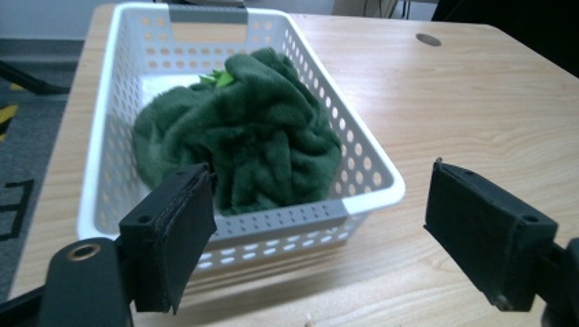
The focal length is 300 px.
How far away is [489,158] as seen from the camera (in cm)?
33.4

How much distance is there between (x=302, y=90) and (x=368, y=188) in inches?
3.56

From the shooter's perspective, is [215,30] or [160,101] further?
[215,30]

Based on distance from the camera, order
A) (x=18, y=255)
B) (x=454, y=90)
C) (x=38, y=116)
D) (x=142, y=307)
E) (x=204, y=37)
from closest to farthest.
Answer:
(x=142, y=307) → (x=204, y=37) → (x=454, y=90) → (x=18, y=255) → (x=38, y=116)

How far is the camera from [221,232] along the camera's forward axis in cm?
14.0

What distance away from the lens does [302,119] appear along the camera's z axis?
0.695 ft

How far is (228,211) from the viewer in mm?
221

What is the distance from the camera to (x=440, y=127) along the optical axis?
360 millimetres

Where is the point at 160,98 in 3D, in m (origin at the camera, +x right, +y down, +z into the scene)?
(-0.093, -0.047, 0.213)

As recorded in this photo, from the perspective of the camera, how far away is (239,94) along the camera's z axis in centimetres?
19.0

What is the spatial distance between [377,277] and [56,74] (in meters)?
1.498

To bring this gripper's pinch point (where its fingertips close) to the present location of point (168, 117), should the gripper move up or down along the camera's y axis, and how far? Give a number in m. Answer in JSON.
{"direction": "up", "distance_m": 0.040}

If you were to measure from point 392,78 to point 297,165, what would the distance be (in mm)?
275

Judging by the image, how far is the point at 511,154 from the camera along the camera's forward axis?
1.140ft

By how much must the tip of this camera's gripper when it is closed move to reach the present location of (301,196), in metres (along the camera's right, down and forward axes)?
(-0.001, 0.017, 0.104)

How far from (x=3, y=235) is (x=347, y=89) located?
0.958 m

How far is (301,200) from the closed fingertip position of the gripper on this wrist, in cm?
10.7

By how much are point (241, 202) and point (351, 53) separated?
0.332 metres

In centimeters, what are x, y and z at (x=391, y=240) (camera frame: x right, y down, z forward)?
(8.3, 6.3, 24.1)

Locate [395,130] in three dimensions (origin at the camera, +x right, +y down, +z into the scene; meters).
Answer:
(0.121, -0.039, 0.340)

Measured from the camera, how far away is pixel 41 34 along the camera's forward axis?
1231 millimetres

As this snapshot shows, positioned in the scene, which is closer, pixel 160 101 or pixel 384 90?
pixel 160 101

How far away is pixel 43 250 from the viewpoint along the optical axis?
0.191 m

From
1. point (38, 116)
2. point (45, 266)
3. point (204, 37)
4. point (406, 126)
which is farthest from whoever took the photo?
point (38, 116)

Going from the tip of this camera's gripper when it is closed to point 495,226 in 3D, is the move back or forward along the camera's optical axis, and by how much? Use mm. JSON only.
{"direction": "back", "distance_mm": 43}

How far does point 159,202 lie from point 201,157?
0.426 ft

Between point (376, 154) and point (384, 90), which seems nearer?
point (376, 154)
